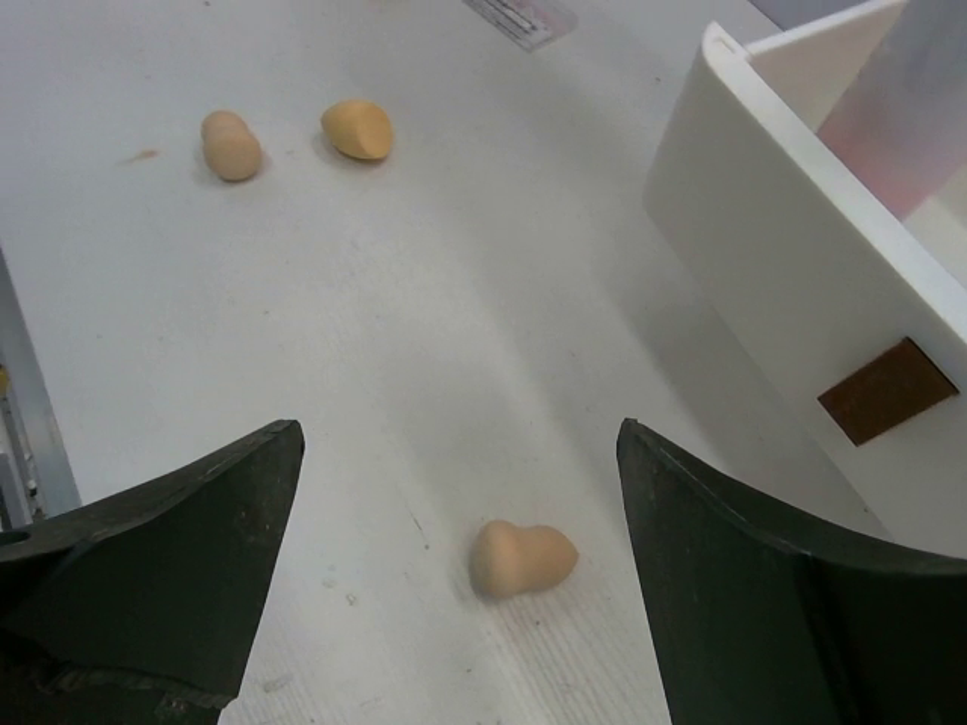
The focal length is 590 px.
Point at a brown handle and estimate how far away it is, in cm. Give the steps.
Pixel: (887, 390)
Edge pixels: (840, 427), (932, 364)
Apparent span = √((932 − 840)² + (427 − 364)²) = 112 px
True span ≈ 3.4 cm
Distance = focal length × true span / apparent span = 590 × 3.4 / 112 = 17.9 cm
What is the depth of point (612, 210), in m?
0.457
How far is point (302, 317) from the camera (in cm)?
38.9
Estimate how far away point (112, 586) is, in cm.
7.5
